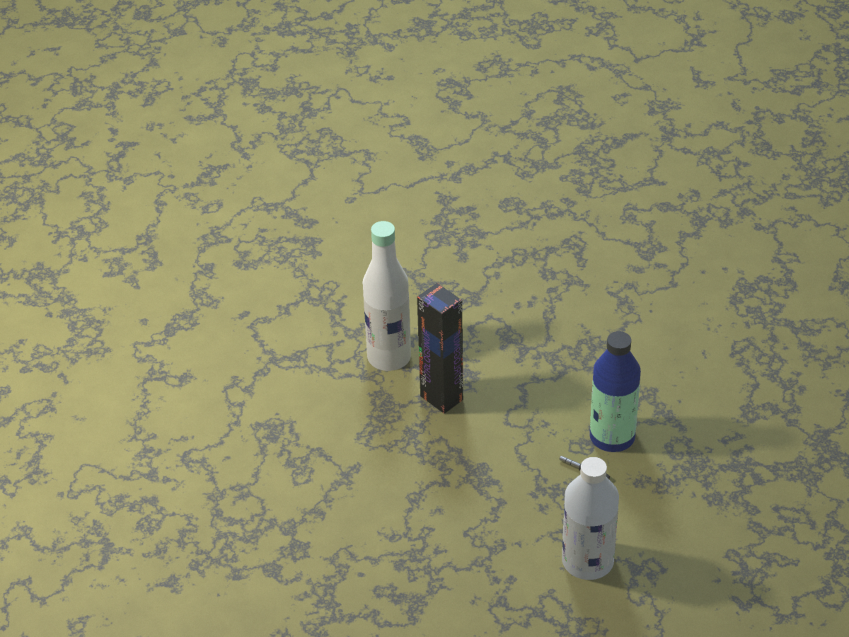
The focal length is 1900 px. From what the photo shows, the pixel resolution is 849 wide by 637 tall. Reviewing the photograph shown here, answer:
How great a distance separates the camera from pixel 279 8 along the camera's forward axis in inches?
124.91

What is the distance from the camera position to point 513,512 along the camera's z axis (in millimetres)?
2392

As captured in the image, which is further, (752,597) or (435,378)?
(435,378)

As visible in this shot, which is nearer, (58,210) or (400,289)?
(400,289)

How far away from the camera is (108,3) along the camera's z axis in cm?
319.2

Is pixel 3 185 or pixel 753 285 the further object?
pixel 3 185

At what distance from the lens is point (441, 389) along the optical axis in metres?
2.483

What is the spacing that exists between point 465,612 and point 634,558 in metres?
0.224

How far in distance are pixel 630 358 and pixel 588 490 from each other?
0.721ft

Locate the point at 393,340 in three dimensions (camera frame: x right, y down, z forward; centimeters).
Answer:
(-4.2, 3.0, 253.3)

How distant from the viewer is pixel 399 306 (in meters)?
2.495

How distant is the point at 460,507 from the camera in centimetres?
240.0

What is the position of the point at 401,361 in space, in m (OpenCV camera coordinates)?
(-0.031, 0.058, 2.567)

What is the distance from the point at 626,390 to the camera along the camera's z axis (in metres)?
2.380

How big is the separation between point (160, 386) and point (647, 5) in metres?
1.120

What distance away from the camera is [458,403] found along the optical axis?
2.524 metres

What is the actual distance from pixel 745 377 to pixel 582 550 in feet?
1.358
